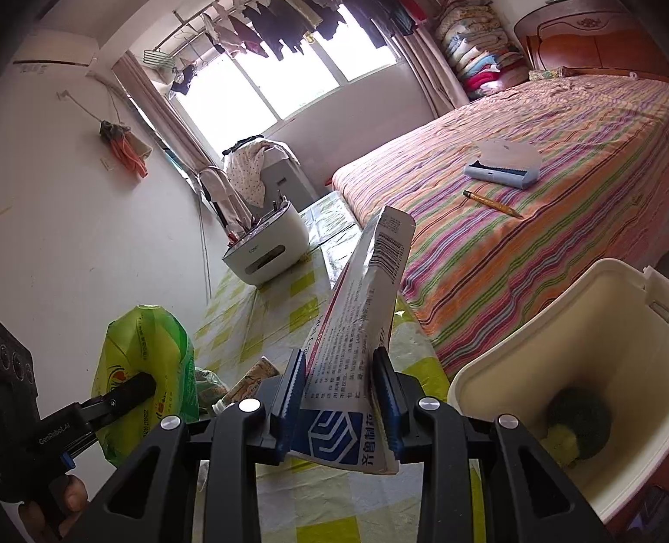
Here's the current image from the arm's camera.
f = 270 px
How far off is point x=223, y=363 from whoever took this picture?
1. 143.7 cm
2. 24.6 cm
3. 44.3 cm
4. 79.8 cm
3
I want to know how far point x=212, y=391 is from the camera.
1. 51.7 cm
2. 32.9 cm
3. 20.9 cm
4. 13.3 cm
2
Please estimate how far point x=261, y=79 lies from point x=185, y=352.
1. 292.1 cm
2. 595.6 cm
1
Is it point x=203, y=124 or point x=145, y=325 that's farther from the camera?
1. point x=203, y=124
2. point x=145, y=325
1
Compute the depth of point x=321, y=188 in camera coordinates.
1. 265.3 cm
2. 123.2 cm
1
What is the depth value of point x=185, y=352?
1. 9.5 cm
2. 17.7 cm
3. 32.9 cm
2
